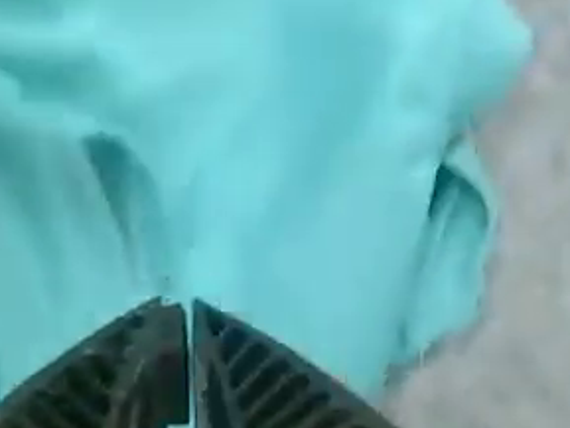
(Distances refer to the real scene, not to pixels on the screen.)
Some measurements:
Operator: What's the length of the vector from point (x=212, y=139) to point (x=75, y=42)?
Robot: I get 1.6 inches.
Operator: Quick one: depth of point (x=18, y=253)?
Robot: Somewhere near 8.1 inches.
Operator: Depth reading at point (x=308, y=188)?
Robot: Roughly 9.2 inches from the viewpoint.
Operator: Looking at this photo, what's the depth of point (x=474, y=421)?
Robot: It's roughly 9.5 inches from the lens.
